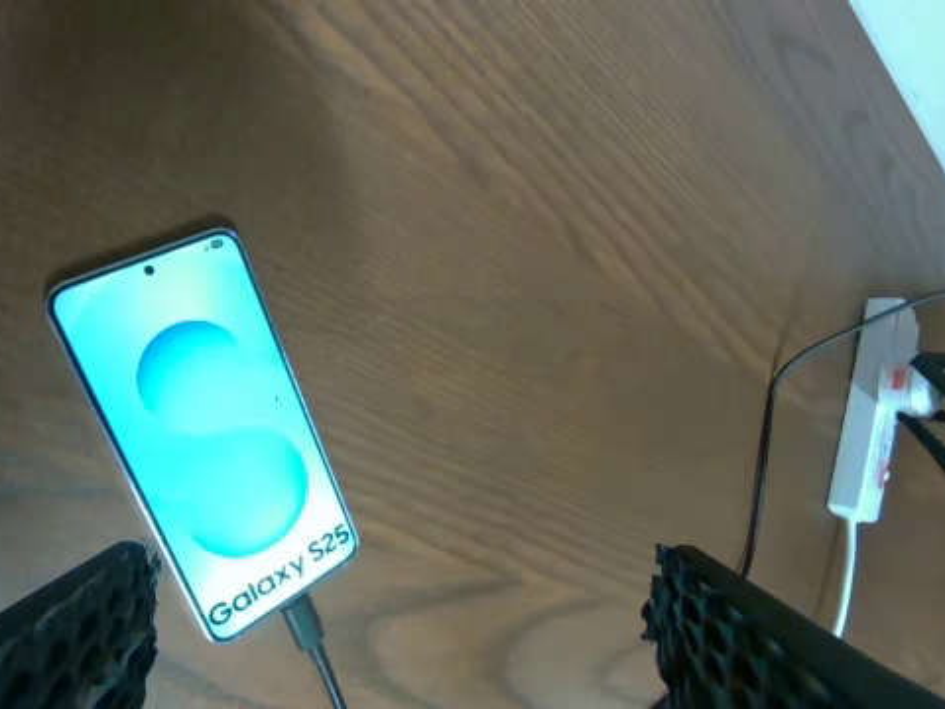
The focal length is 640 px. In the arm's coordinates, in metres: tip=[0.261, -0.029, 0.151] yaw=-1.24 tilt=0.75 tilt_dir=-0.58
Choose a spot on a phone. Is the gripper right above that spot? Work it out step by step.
Phone: pixel (162, 323)
Where the gripper would land: (131, 441)
Error right in the image ≈ 0.010 m
Error up in the image ≈ 0.041 m
Image right, in the arm's axes = (cos(yaw), sin(yaw)) = (cos(-1.24), sin(-1.24)) = (0.325, -0.946)
Image up, in the arm's axes = (-sin(yaw), cos(yaw)) = (0.946, 0.325)
Move = error right × image right + error up × image up = 0.010 × (0.325, -0.946) + 0.041 × (0.946, 0.325) = (0.042, 0.004) m
New position = tip + move = (0.261, -0.029) + (0.042, 0.004) = (0.303, -0.025) m
Distance to move = √(0.042² + 0.004²) = 0.042 m
Lined up (within 0.02 m)? 0.042 ≥ 0.02, so no
